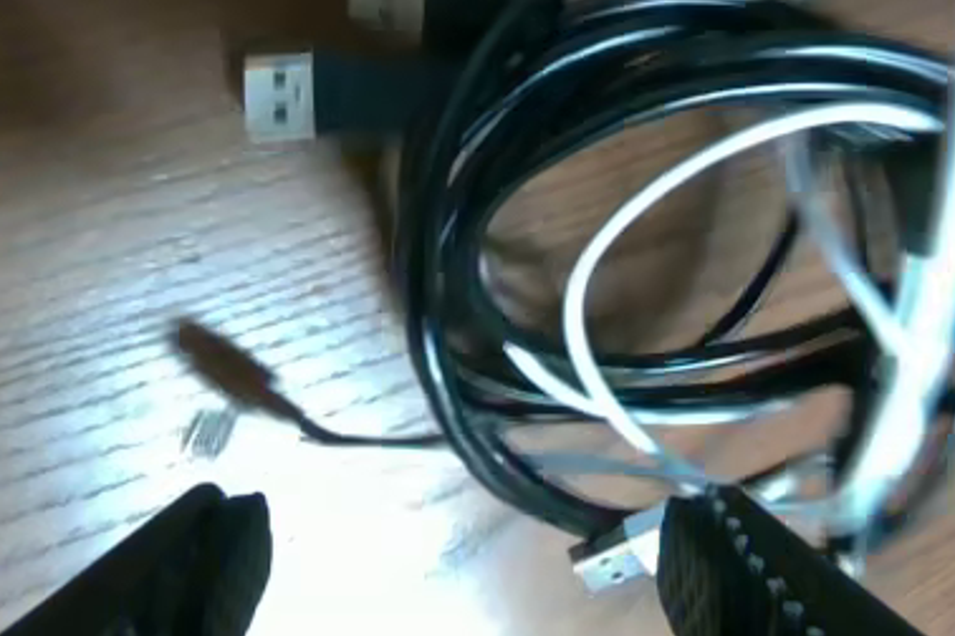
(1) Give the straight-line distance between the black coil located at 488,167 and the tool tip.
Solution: Something like 2.4 inches.
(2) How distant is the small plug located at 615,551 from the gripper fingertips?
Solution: approx 3.0 inches
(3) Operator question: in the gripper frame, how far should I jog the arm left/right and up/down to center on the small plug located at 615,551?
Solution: Shift 1.2 inches to the right and 2.1 inches down.
